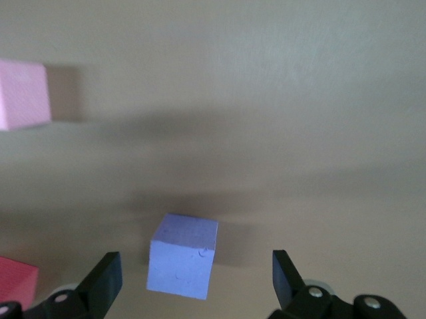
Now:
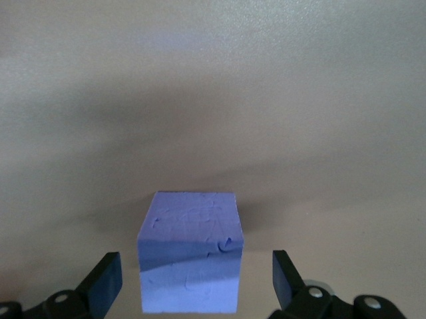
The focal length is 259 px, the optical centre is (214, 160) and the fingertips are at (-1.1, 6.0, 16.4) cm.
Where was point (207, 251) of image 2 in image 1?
[191, 254]
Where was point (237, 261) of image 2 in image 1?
[209, 263]
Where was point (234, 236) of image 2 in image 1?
[209, 247]
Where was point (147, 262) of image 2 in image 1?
[154, 256]
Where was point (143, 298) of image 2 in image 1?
[148, 279]
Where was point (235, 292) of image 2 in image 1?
[206, 284]
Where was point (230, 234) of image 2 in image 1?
[207, 246]
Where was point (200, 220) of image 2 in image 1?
[191, 235]
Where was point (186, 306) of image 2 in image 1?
[174, 289]
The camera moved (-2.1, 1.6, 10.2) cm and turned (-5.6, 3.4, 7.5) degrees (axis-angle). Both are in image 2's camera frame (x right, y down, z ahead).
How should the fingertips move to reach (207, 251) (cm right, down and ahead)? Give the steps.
Same point in image 1: (191, 254)
Lens distortion: small
Without the rotation = (191, 254) rotated by (5.6, -3.4, -7.5) degrees = (187, 230)
Shift in y = 230 - 251 = -21 px
Pixels from centre = 230 - 160 = 70 px
Depth = (focal length * move down - pixels from centre * move ahead) / shift = (259 * 1.6 - 70 * 10.2) / (-21) = (414.4 - 714) / (-21) = -299.6 / (-21) = 14.3 cm
Right of the camera = (x - centre x) * depth / focal length = (207 - 214) * 14.3 / 259 = -0.4 cm
Down from the camera = (y - centre y) * depth / focal length = (251 - 160) * 14.3 / 259 = 5.0 cm
From the fingertips = (right, down, depth) - fingertips = (-0.4, 5.0, 14.3) - (-1.1, 6.0, 16.4) = (0.7, -1.0, -2.1) cm
Is that point where the fingertips would close? maybe
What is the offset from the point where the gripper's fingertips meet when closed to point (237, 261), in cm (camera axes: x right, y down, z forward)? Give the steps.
Same point in image 1: (209, 263)
Lens distortion: small
Without the rotation = (209, 263) rotated by (5.6, -3.4, -7.5) degrees = (206, 236)
Shift in x = 206 - 237 = -31 px
Pixels from centre = 206 - 214 = -8 px
Depth = (focal length * move right - pixels from centre * move ahead) / shift = (259 * (-2.1) - (-8) * 10.2) / (-31) = (-543.9 - (-81.6)) / (-31) = -462.3 / (-31) = 14.9 cm
Right of the camera = (x - centre x) * depth / focal length = (237 - 214) * 14.9 / 259 = 1.3 cm
Down from the camera = (y - centre y) * depth / focal length = (261 - 160) * 14.9 / 259 = 5.8 cm
From the fingertips = (right, down, depth) - fingertips = (1.3, 5.8, 14.9) - (-1.1, 6.0, 16.4) = (2.4, -0.2, -1.5) cm
Is that point where the fingertips would close? maybe
